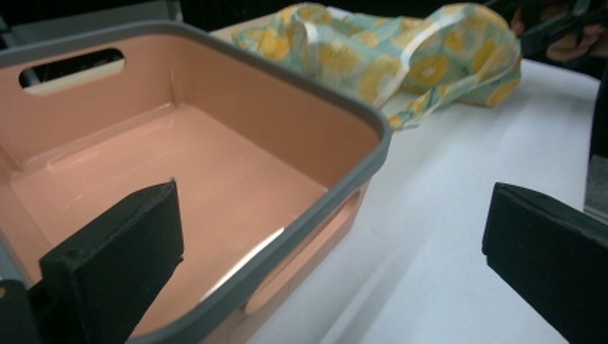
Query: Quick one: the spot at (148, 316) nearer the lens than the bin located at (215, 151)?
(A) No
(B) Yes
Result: B
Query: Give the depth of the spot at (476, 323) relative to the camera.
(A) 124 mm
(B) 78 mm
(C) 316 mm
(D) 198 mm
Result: D
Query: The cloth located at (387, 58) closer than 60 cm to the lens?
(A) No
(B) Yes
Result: B
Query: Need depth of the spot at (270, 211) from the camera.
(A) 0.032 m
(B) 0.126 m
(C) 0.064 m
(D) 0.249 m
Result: D
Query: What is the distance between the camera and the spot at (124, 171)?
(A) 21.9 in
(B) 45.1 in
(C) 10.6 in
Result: C
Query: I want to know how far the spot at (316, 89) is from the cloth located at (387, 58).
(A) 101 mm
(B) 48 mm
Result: A
